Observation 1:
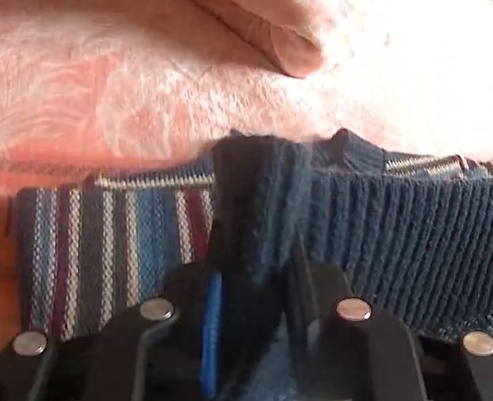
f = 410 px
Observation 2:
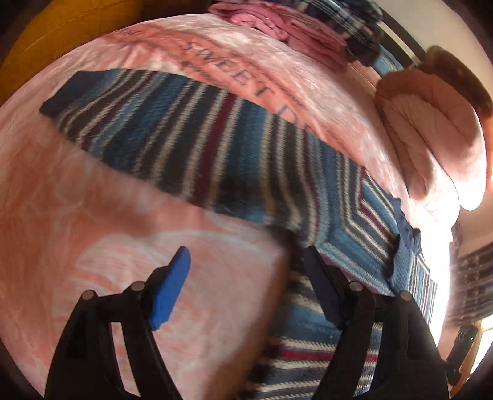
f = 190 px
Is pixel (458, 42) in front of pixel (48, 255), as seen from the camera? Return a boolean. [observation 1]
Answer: False
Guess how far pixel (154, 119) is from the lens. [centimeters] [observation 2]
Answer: From where the picture was taken, pixel (154, 119) is about 16.1 centimeters away.
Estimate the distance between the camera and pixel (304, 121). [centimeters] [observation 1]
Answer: Pixel (304, 121) sits 45.9 centimeters from the camera.
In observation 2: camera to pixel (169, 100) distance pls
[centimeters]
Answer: Pixel (169, 100) is at a depth of 17.5 centimeters.
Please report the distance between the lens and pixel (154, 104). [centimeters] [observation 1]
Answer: Pixel (154, 104) has a depth from the camera of 43.1 centimeters.
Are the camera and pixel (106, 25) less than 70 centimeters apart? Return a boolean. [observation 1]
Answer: True
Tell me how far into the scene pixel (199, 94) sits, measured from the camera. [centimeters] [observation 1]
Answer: Measured from the camera, pixel (199, 94) is 45.6 centimeters away.
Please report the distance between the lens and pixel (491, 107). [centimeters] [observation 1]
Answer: By my estimate, pixel (491, 107) is 58.1 centimeters from the camera.
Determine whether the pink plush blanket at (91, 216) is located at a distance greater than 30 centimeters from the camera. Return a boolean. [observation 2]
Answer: False
